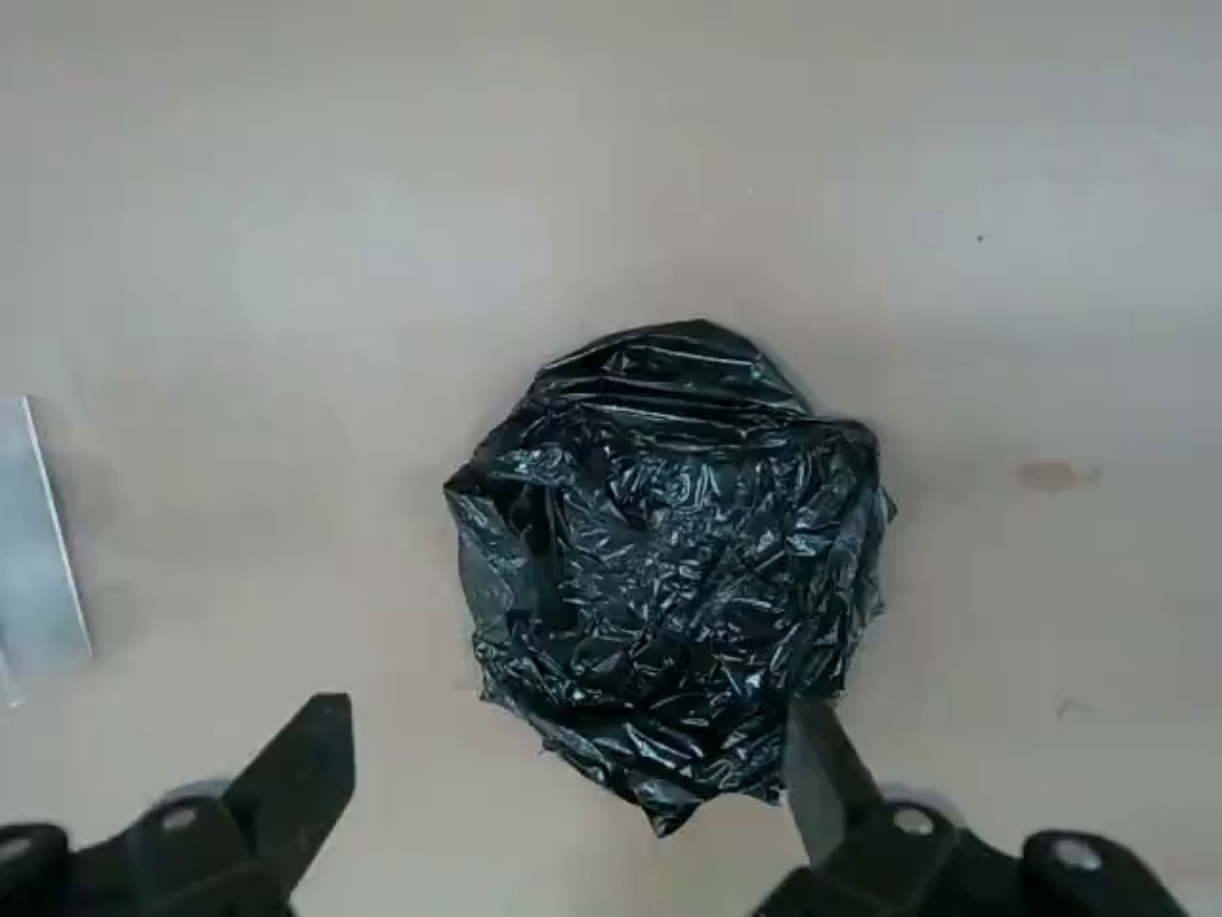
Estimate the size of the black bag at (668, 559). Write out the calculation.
Real size ~ 33.2 cm
Edges: (494, 429), (841, 689)
Apparent size = sqrt((841 - 494)**2 + (689 - 429)**2) = 434 px
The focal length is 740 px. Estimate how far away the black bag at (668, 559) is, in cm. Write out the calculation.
Depth = focal length * real size / apparent size = 740 * 33.2 / 434 = 56.6 cm
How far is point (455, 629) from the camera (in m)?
0.63
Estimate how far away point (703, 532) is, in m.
0.59
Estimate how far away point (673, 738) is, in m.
0.60
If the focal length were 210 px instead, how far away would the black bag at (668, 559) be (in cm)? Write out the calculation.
Depth = focal length * real size / apparent size = 210 * 33.2 / 434 = 16.1 cm
